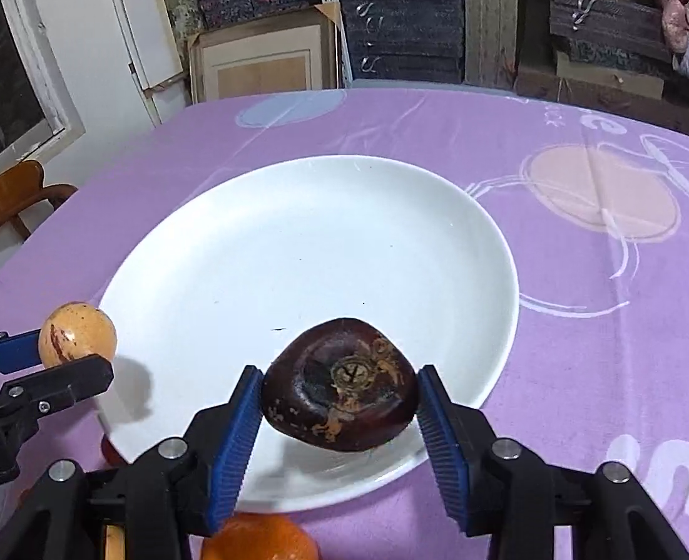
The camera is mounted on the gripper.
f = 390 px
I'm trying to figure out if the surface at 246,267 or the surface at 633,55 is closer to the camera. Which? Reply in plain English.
Between the surface at 246,267 and the surface at 633,55, the lens is nearest to the surface at 246,267.
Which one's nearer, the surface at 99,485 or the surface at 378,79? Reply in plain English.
Between the surface at 99,485 and the surface at 378,79, the lens is nearest to the surface at 99,485.
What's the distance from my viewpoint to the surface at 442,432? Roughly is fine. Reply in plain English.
The surface at 442,432 has a depth from the camera of 0.09m.
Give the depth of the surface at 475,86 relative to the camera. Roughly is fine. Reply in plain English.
The distance between the camera and the surface at 475,86 comes out to 1.08m.
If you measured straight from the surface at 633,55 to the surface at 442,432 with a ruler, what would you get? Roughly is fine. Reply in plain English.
The Euclidean distance from the surface at 633,55 to the surface at 442,432 measures 1.23m.
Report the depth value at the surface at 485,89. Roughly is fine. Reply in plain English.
The estimated depth of the surface at 485,89 from the camera is 1.07m.
